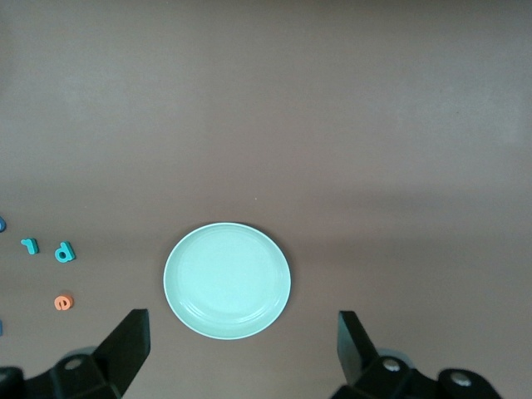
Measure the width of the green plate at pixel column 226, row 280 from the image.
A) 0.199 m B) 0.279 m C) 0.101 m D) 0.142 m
A
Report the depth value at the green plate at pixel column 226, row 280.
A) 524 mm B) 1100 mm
A
